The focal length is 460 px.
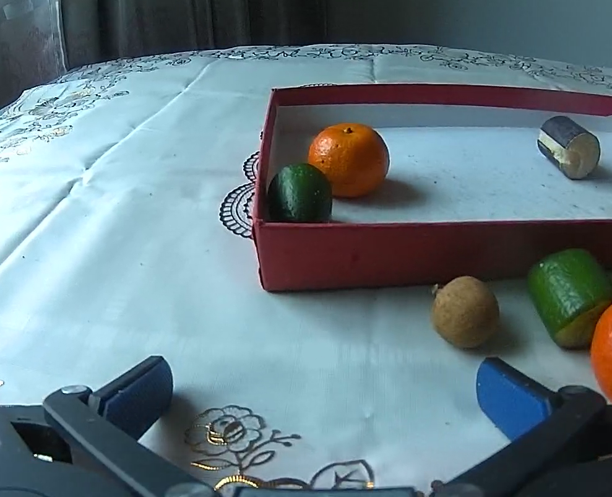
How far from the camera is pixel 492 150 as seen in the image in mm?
298

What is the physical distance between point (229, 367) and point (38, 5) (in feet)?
2.52

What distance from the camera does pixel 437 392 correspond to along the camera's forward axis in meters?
0.15

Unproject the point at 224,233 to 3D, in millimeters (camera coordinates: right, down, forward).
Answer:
(-41, -8, 231)

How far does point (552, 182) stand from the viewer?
263mm

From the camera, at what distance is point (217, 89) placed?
44.5 centimetres

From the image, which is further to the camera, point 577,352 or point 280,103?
point 280,103

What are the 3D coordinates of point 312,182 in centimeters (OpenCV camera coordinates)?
(0.3, -3.0, 20.8)

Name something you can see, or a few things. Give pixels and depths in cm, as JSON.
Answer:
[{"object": "tray orange", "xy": [349, 160], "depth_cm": 23.2}, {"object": "brown longan", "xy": [464, 312], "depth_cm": 15.2}, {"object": "dark green fruit", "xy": [300, 193], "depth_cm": 20.4}, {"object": "counter", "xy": [30, 242], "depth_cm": 23.1}, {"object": "red tray", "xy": [494, 255], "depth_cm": 17.8}]

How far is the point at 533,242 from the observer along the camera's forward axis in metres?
0.17

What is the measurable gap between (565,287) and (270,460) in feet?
0.39

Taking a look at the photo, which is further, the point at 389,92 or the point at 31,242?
the point at 389,92

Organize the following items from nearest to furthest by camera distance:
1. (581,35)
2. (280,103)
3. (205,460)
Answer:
(205,460) < (280,103) < (581,35)

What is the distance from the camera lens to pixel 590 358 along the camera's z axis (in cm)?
13.5

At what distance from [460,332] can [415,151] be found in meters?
0.17

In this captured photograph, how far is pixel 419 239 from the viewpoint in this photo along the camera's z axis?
0.17m

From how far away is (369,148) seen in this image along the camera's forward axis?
0.767ft
